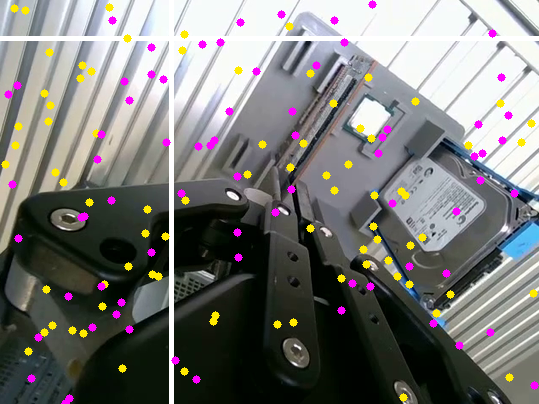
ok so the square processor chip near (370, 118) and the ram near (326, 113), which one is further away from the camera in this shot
The square processor chip
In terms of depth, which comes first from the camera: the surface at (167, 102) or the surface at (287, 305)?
The surface at (287, 305)
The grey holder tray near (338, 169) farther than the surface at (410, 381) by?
Around 28.7 centimetres
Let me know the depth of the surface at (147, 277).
Around 8.9 centimetres
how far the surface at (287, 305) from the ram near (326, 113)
Around 9.2 centimetres
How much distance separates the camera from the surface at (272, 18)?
Around 29.2 centimetres
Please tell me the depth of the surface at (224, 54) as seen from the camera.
Around 30.5 centimetres
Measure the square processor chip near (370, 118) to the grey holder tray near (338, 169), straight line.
Around 6.3 centimetres
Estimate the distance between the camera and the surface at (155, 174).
Around 35.8 centimetres
